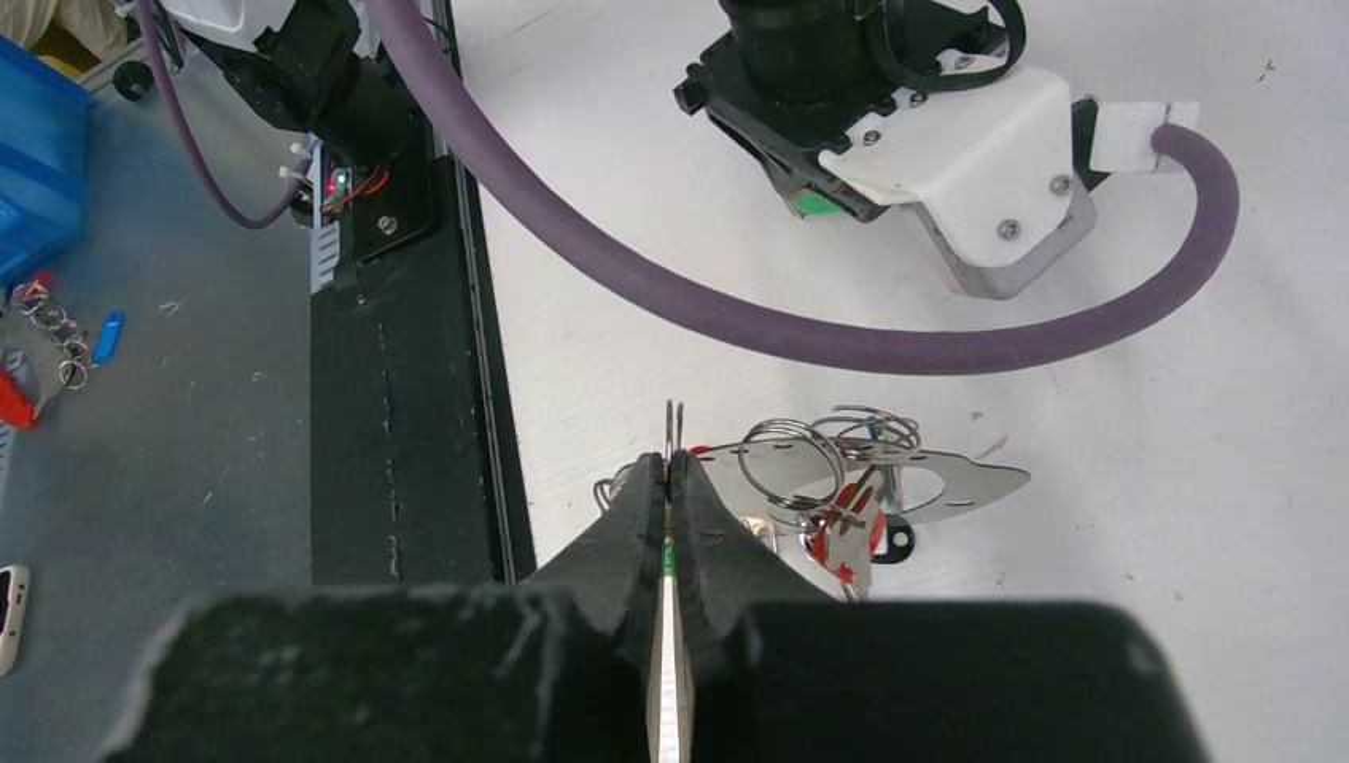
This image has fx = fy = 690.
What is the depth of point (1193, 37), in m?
0.326
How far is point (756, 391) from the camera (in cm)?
35.1
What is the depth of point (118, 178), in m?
0.657
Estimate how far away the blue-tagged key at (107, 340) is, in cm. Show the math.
True span ≈ 4.7 cm
Endpoints: (98, 364), (119, 312)
Span in pixels = sqrt((119 - 98)^2 + (364 - 312)^2) = 56 px
Distance from the camera = focal length * true span / span in pixels = 690 * 4.7 / 56 = 57.9 cm
